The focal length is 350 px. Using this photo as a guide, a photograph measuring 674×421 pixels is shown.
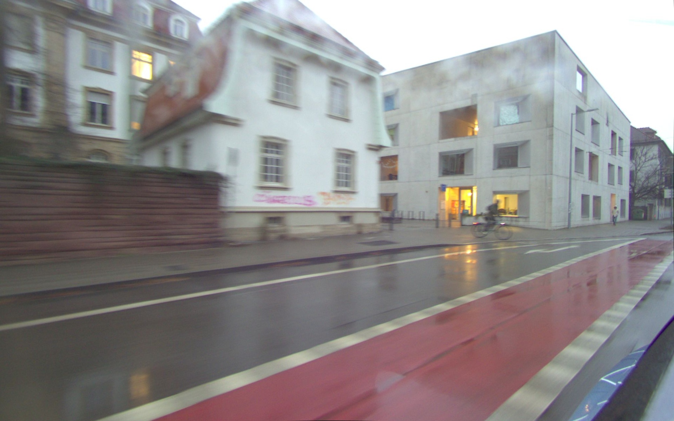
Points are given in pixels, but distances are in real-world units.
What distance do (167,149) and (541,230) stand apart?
74.2 feet

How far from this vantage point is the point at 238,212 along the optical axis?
12.6 meters

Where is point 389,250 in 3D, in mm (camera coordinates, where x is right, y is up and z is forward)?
(2014, -1490, 12309)

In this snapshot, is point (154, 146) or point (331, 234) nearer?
point (331, 234)

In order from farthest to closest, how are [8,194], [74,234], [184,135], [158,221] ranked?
1. [184,135]
2. [158,221]
3. [74,234]
4. [8,194]

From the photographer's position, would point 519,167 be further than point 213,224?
Yes

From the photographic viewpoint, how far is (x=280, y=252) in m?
10.6

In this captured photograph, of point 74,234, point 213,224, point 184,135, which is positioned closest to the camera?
point 74,234

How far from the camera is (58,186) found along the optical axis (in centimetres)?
852

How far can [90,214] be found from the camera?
9002mm

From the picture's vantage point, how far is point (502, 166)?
90.8 feet

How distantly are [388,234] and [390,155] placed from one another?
21589 mm

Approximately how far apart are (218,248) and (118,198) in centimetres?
310

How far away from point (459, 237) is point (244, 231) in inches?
404

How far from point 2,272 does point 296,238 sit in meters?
8.55

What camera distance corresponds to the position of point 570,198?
2663 cm

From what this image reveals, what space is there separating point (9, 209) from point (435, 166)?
29.2m

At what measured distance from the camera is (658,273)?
26.7 ft

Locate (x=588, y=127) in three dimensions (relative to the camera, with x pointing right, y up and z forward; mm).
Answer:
(22080, 6537, 30019)

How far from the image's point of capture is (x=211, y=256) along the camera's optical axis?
9.66 m

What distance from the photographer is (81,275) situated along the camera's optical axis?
697cm

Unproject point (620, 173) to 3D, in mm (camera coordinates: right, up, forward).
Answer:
(32163, 3494, 38923)

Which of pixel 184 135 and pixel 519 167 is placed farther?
pixel 519 167
